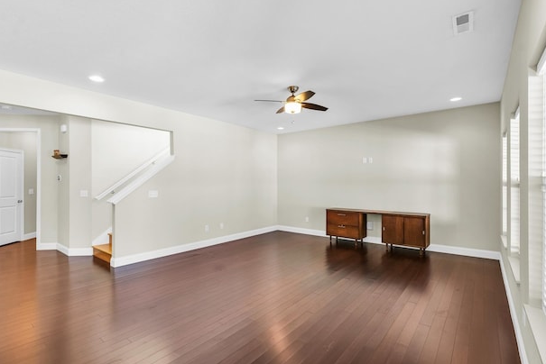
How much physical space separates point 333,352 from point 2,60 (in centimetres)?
444

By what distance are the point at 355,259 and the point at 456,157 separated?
2629 mm

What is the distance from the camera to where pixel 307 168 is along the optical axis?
6.97m

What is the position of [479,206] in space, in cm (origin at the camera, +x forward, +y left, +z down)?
(470, -361, 43)

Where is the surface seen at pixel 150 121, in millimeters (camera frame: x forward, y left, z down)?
(4690, 2134, -1061)

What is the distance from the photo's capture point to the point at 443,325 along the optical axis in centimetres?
252

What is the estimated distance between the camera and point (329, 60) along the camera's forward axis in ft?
9.91

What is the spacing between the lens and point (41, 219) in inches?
211

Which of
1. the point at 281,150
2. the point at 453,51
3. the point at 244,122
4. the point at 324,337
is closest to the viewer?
the point at 324,337

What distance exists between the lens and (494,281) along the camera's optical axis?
3584mm

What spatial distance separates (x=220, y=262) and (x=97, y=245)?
2577mm

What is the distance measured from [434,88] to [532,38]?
2.41m

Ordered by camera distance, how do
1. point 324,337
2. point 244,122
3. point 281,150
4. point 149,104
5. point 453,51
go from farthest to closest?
point 281,150 → point 244,122 → point 149,104 → point 453,51 → point 324,337

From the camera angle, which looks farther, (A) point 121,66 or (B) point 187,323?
(A) point 121,66

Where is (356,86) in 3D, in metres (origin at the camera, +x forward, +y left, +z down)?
(3.84, -1.20, -1.36)

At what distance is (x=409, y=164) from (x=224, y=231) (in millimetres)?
4141

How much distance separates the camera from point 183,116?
206 inches

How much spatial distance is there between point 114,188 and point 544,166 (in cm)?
615

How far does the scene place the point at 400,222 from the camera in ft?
16.6

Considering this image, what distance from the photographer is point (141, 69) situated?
3.26m

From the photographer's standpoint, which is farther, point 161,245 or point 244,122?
point 244,122

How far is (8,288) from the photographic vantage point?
342 cm

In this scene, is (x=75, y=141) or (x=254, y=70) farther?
(x=75, y=141)
